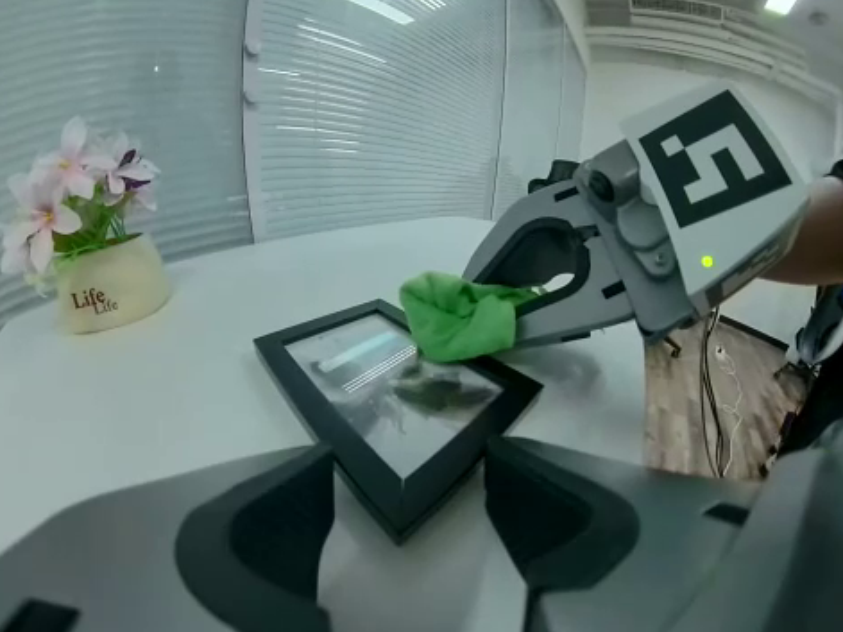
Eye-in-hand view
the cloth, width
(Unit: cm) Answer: 4.6
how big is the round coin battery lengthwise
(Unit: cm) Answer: Not visible
